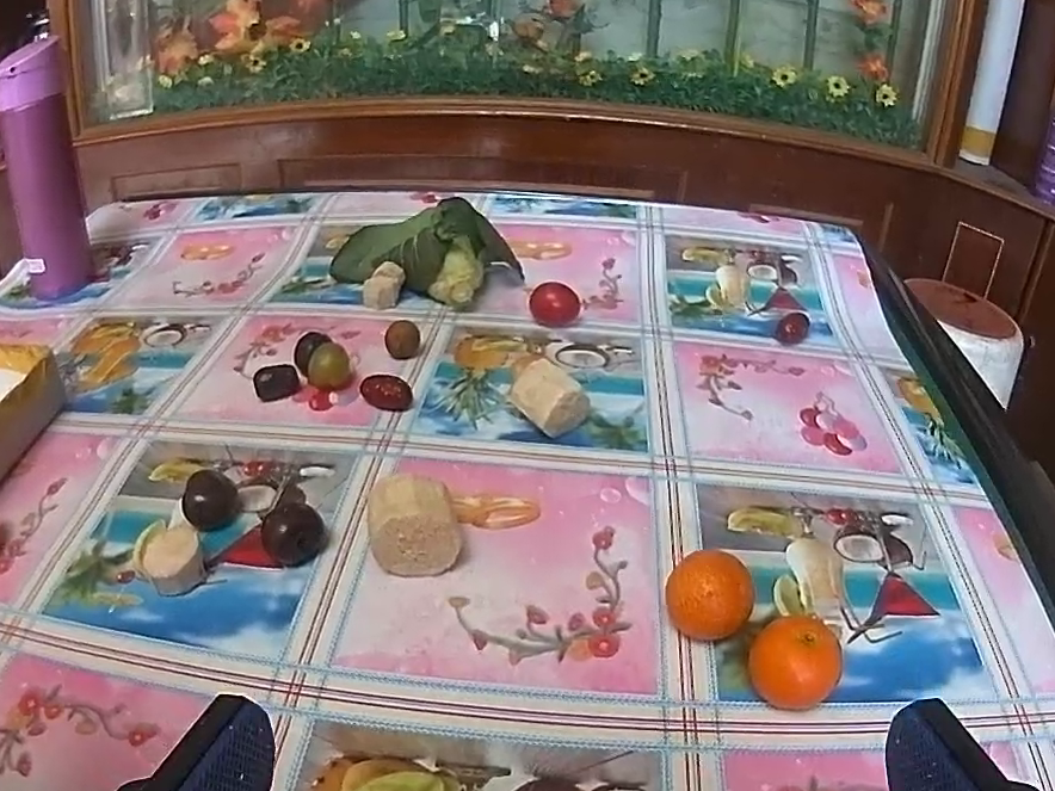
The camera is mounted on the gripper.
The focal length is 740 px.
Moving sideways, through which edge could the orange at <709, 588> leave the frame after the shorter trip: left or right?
right
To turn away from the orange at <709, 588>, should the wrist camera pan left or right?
left
